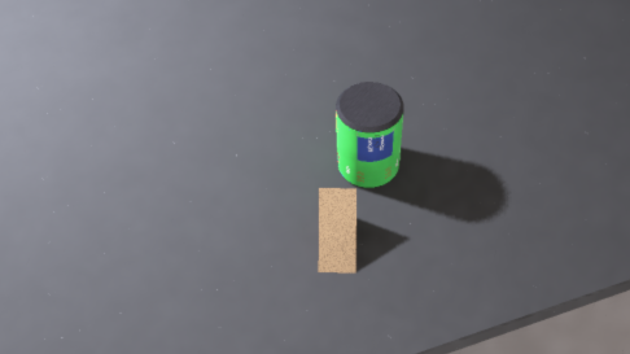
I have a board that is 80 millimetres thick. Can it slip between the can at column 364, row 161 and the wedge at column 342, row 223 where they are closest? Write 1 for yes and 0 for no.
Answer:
0
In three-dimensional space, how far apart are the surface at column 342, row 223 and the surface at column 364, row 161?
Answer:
~76 millimetres
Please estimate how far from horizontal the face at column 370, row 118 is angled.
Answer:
~0 degrees
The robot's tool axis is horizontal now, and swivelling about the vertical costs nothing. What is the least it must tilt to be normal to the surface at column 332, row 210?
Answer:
~50 degrees
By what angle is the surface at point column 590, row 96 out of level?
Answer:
~0 degrees
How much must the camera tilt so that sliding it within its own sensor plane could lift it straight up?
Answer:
~54 degrees
